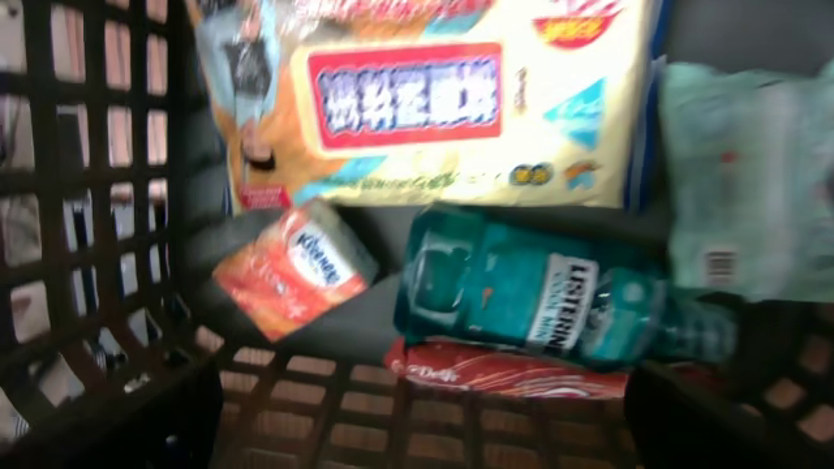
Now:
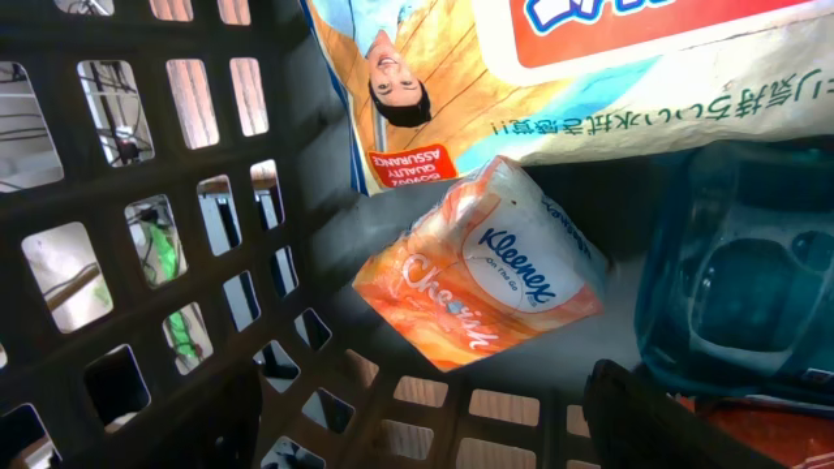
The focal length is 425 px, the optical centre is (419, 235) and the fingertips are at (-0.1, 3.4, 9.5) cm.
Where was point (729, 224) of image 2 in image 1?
[425, 241]
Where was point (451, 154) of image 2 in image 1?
[288, 191]
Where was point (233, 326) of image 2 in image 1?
[121, 289]
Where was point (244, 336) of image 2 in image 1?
[125, 299]
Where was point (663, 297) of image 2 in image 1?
[404, 284]
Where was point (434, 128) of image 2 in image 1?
[278, 175]
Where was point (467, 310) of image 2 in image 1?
[288, 289]
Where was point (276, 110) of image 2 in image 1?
[175, 149]
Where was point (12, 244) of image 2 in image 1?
out of view
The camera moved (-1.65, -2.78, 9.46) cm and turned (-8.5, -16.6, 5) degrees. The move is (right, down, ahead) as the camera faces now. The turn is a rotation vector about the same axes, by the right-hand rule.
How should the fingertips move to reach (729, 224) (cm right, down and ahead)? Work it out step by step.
In image 1: (425, 241)
Lens distortion: small
With the camera's turn undone = (425, 241) rotated by (8.5, 16.6, -5) degrees = (551, 170)
Disparity in x = 551 - 729 = -178 px
Pixels from centre = 551 - 419 = 132 px
Depth = (focal length * move right - pixels from centre * move ahead) / disparity = (425 * (-1.65) - 132 * 9.46) / (-178) = (-701.25 - 1248.72) / (-178) = -1949.97 / (-178) = 11.0 cm
Right of the camera = (x - centre x) * depth / focal length = (729 - 419) * 11.0 / 425 = 8.0 cm
Down from the camera = (y - centre y) * depth / focal length = (224 - 235) * 11.0 / 425 = -0.3 cm
From the fingertips = (right, down, depth) - fingertips = (8.0, -0.3, 11.0) - (-0.1, 3.4, 9.5) = (8.1, -3.7, 1.5) cm
Would closing now pinch that exact spot? no
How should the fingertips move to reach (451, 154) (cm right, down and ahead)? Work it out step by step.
In image 1: (288, 191)
Lens distortion: small
With the camera's turn undone = (288, 191) rotated by (8.5, 16.6, -5) degrees = (408, 135)
Disparity in x = 408 - 451 = -43 px
Pixels from centre = 408 - 419 = -11 px
Depth = (focal length * move right - pixels from centre * move ahead) / disparity = (425 * (-1.65) - (-11) * 9.46) / (-43) = (-701.25 - (-104.06)) / (-43) = -597.19 / (-43) = 13.9 cm
Right of the camera = (x - centre x) * depth / focal length = (451 - 419) * 13.9 / 425 = 1.0 cm
Down from the camera = (y - centre y) * depth / focal length = (154 - 235) * 13.9 / 425 = -2.6 cm
From the fingertips = (right, down, depth) - fingertips = (1.0, -2.6, 13.9) - (-0.1, 3.4, 9.5) = (1.1, -6.0, 4.4) cm
Would closing now pinch that exact spot? no
